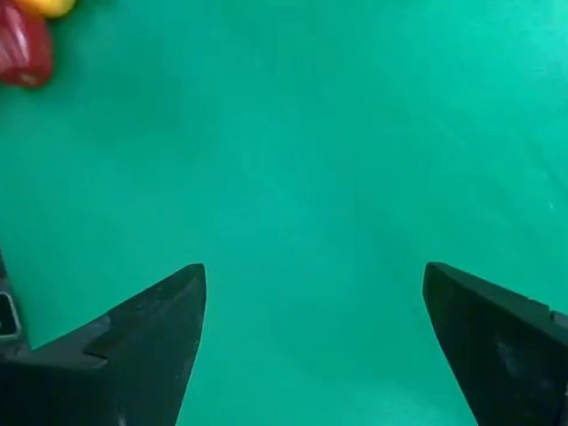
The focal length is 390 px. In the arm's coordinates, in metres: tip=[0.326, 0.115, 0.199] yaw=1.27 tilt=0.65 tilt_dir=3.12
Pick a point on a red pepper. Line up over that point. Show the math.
Red pepper: pixel (11, 37)
Spot straight below the gripper: (352, 304)
Error right in the image ≈ -0.323 m
Error up in the image ≈ 0.260 m
Image right, in the arm's axes = (cos(yaw), sin(yaw)) = (cos(1.27), sin(1.27)) = (0.296, 0.955)
Image up, in the arm's axes = (-sin(yaw), cos(yaw)) = (-0.955, 0.296)
Move = error right × image right + error up × image up = -0.323 × (0.296, 0.955) + 0.260 × (-0.955, 0.296) = (-0.344, -0.232) m
Target = tip + move = (0.326, 0.115) + (-0.344, -0.232) = (-0.018, -0.117) m
Length of the move = √((-0.344)² + (-0.232)²) = 0.415 m
Lined up before the move (within 0.02 m)? 0.415 ≥ 0.02, so no
